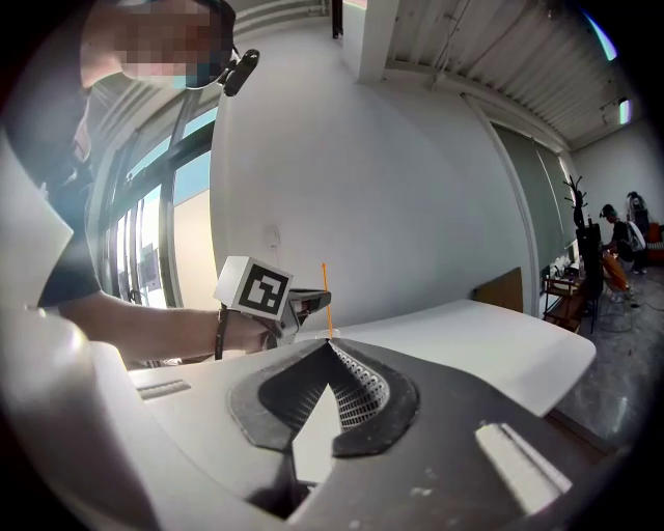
**Question:** What is the Euclidean distance between the spot at <321, 175> and the spot at <344, 236>? In inches, please. Tell me briefly.
**Answer:** Around 14.6 inches.

**Question:** Tell me how far into the scene the spot at <299, 194> sits, measured from the camera. In inches, please. Tell me briefly.
**Answer:** I'd say 31.5 inches.

**Question:** For this image, is the spot at <344, 236> less than 20 inches away from the camera?
**Answer:** no

**Question:** At what distance from the camera does the spot at <328, 177> appear? In inches, please. Tell me briefly.
**Answer:** Roughly 31.3 inches.

**Question:** How far away does the spot at <452, 152> sit from the point where this was shot? In inches, please. Tell me briefly.
**Answer:** 30.6 inches, roughly.

**Question:** What depth does the camera see the spot at <255, 347> at? In inches, please. Tell me briefly.
**Answer:** Its depth is about 8.2 inches.

**Question:** How far off is the spot at <321, 175> from whoever took this picture? In inches, please. Tell me briefly.
**Answer:** It's roughly 31.3 inches from the lens.

**Question:** What's the depth of the spot at <430, 345> in this frame? In inches, please. Tell me briefly.
**Answer:** The camera is 15.2 inches from the spot at <430, 345>.

